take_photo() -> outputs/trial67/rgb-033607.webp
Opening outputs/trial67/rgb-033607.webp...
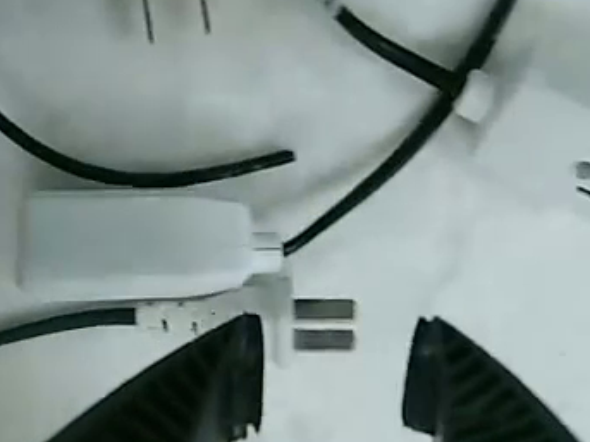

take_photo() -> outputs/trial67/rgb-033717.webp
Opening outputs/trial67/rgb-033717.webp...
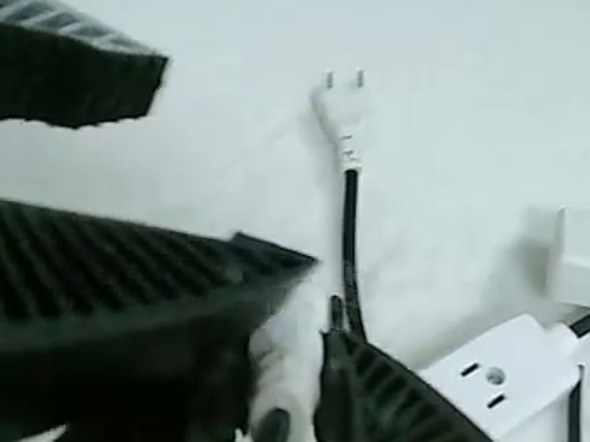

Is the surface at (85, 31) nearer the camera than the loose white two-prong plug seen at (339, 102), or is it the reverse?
It's the surface at (85, 31).
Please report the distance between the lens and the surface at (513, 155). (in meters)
Somewhere near 0.308 m.
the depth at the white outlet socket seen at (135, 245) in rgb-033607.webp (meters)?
It's about 0.170 m away.
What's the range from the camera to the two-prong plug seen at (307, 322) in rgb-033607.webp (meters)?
It's 0.186 m away.
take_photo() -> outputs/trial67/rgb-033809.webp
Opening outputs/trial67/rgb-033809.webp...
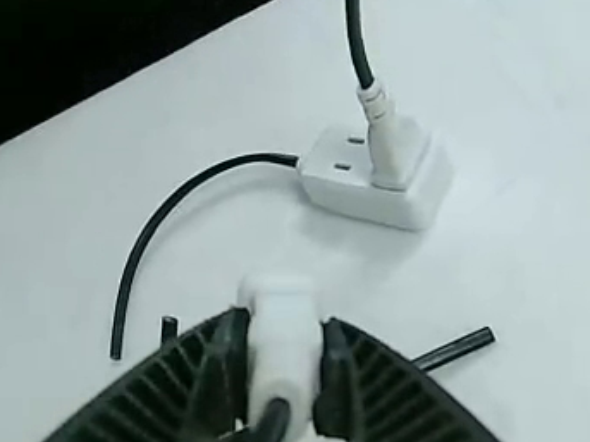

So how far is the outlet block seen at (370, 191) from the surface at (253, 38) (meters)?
Around 0.135 m.
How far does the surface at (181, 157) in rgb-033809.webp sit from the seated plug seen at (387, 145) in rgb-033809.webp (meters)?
Close to 0.126 m.
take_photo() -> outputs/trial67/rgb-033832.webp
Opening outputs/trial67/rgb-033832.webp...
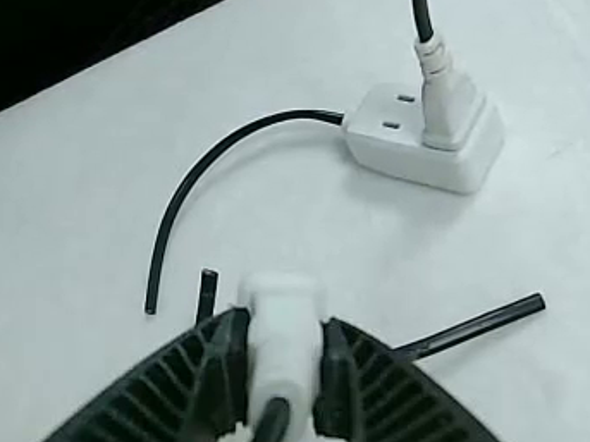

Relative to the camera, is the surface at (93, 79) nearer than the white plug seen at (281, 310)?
No
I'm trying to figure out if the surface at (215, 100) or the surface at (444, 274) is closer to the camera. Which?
Pretty sure it's the surface at (444, 274).
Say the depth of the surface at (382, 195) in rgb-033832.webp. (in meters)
About 0.276 m.
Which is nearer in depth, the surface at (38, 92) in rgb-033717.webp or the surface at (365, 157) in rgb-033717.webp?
The surface at (38, 92) in rgb-033717.webp is nearer the lens.
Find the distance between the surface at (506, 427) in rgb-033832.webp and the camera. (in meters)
Its depth is about 0.218 m.
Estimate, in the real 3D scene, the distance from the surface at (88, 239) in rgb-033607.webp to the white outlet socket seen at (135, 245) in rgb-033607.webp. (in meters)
I'd say 0.010 m.
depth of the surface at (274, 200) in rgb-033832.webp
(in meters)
Approximately 0.296 m.
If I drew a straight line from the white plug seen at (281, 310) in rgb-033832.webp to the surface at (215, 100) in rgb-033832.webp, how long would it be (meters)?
approx 0.215 m
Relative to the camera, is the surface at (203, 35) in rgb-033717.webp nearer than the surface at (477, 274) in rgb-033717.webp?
No
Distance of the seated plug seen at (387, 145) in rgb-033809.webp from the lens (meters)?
Approximately 0.243 m.
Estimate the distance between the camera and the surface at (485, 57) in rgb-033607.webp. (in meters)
It's roughly 0.191 m from the lens.
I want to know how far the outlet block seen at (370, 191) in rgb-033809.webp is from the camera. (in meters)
Maybe 0.262 m.
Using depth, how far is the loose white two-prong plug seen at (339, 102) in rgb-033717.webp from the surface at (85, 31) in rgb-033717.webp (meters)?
I'd say 0.221 m.
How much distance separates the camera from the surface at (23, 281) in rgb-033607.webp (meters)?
0.168 m.
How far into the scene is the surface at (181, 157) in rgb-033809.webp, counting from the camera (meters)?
Depth: 0.342 m.
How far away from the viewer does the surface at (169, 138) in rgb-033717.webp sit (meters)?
Somewhere near 0.330 m.
